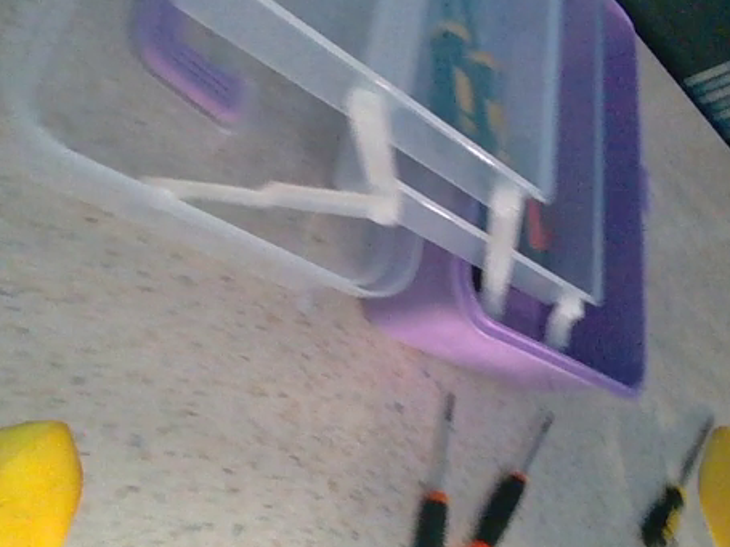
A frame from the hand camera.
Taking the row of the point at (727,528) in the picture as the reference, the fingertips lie above it.
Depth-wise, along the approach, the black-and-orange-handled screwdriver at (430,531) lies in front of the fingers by 5.0 in.
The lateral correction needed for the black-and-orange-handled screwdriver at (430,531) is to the right.
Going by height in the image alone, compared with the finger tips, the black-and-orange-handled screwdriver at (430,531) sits lower.
